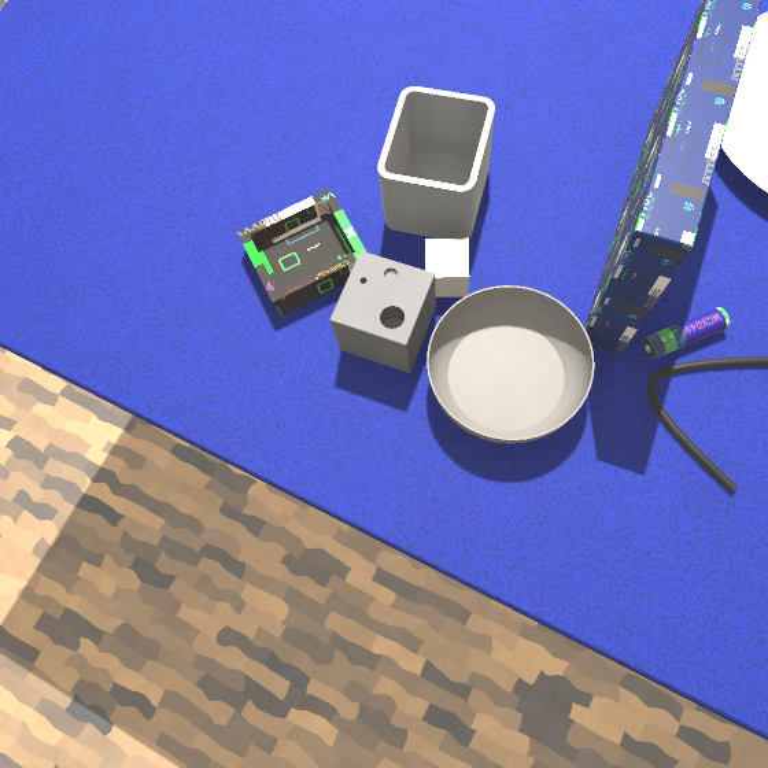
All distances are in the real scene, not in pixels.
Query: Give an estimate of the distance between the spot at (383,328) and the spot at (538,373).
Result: 132 mm
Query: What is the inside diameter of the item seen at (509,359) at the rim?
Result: 121 mm
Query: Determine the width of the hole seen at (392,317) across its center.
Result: 19 mm
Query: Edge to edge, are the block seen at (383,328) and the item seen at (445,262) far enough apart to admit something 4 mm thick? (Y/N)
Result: Y
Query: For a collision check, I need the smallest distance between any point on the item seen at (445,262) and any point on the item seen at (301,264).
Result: 47 mm
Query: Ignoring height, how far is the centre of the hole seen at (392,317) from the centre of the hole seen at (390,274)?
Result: 36 mm
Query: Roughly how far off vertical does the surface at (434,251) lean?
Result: 90 degrees
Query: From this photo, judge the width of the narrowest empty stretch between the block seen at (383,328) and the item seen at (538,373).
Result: 11 mm
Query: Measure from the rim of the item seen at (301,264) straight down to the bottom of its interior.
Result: 20 mm
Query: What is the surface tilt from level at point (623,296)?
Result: 90 degrees
